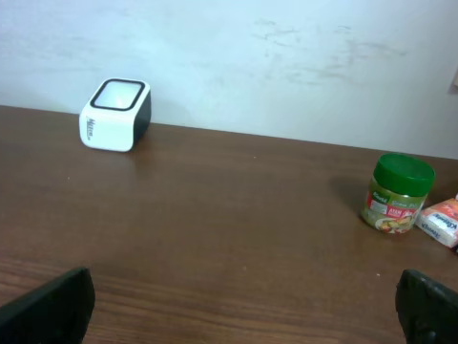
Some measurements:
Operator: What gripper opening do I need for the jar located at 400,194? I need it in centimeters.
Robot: 6.4 centimeters
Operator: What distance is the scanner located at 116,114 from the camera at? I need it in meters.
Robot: 0.490 meters
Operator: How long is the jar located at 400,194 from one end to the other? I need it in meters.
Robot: 0.099 meters
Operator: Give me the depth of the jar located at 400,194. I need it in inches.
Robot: 14.2 inches
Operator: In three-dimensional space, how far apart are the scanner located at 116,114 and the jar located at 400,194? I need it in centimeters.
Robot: 42.2 centimeters
